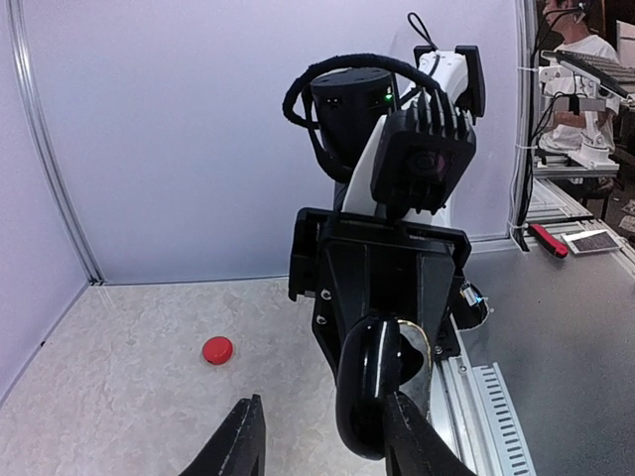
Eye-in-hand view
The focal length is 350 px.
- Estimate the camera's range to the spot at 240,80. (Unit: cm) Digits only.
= 57.2
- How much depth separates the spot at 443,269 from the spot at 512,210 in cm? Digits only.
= 50.0
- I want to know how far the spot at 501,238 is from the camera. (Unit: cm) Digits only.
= 69.3
